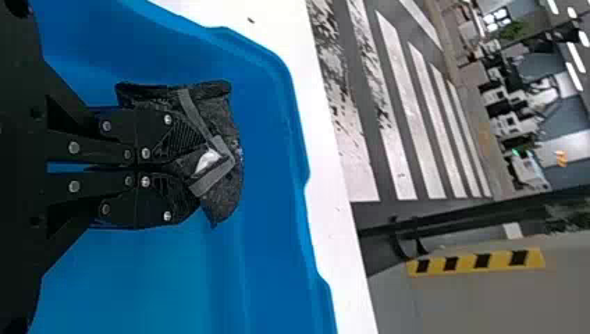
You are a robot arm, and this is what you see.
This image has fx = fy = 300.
pixel (313, 208) z-depth	1.2ft.
3D dist pixel (313, 208) to pixel (476, 171)	17.3ft.
direct distance pixel (518, 311)–pixel (533, 215)	1.8ft.
